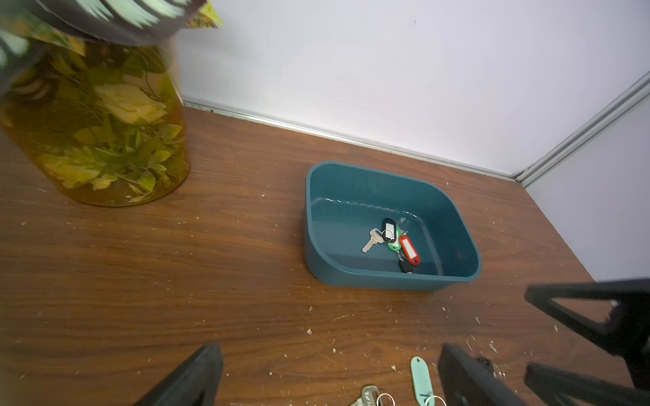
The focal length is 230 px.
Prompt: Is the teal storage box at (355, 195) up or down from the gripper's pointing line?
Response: Down

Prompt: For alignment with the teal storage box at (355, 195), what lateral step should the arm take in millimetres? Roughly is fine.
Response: Right by 50 millimeters

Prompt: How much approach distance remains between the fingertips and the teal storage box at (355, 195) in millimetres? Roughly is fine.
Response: 289 millimeters

